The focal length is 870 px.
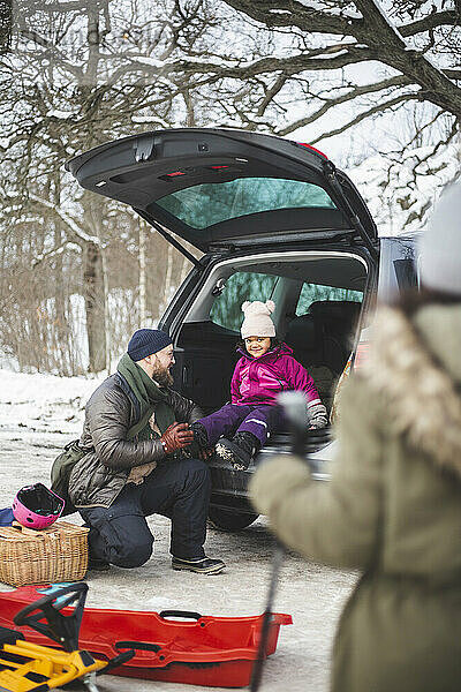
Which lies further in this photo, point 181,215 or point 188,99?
point 188,99

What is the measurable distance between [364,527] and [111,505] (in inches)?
117

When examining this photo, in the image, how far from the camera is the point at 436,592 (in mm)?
1546

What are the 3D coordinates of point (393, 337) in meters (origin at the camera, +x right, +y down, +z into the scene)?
(0.29, -0.02, 1.54)

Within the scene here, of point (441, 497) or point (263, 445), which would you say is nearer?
point (441, 497)

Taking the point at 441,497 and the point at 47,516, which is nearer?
the point at 441,497

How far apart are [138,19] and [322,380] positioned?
32.0 feet

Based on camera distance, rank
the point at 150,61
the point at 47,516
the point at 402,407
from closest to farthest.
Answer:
the point at 402,407 < the point at 47,516 < the point at 150,61

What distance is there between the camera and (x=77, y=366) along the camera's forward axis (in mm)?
14688

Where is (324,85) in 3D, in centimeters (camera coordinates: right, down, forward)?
(148, -408, 1359)

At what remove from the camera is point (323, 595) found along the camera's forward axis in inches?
169

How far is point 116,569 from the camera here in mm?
4684

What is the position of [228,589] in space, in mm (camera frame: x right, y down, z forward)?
(-9, 1219, 4328)

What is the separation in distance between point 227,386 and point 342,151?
9538 mm

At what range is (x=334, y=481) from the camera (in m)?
1.65

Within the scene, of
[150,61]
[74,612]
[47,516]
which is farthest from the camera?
[150,61]

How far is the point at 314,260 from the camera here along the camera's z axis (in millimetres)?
5344

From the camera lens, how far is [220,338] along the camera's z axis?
18.6 ft

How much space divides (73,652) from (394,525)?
1786mm

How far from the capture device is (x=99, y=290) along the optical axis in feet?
49.9

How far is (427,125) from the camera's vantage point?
1342 centimetres

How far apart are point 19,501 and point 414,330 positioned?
3.25m

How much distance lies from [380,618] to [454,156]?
1246cm
